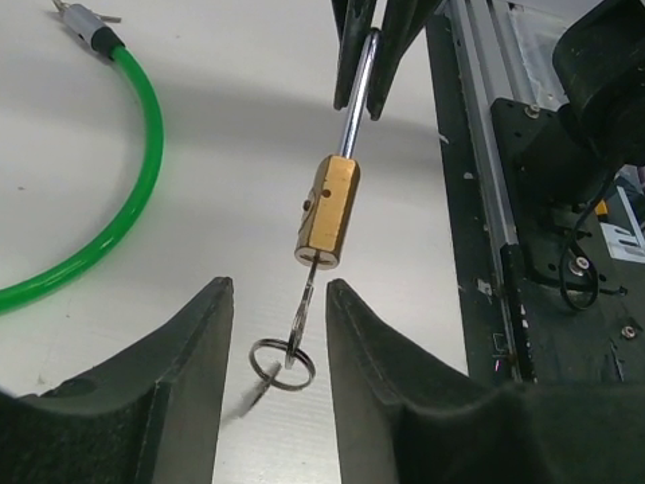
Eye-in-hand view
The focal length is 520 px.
Judging by eye, point (x=375, y=171) is 16.1 inches from the camera.
Judging by eye, point (x=278, y=287) is 12.8 inches from the camera.
Judging by eye, point (x=278, y=110) is 16.6 inches from the camera.
Judging by eye, point (x=85, y=253) is 11.5 inches from the camera.
Judging by eye, point (x=249, y=463) is 10.3 inches from the camera.
Judging by eye, point (x=444, y=358) is 13.0 inches from the camera.
The z-distance from the camera to point (x=413, y=272) is 14.2 inches.
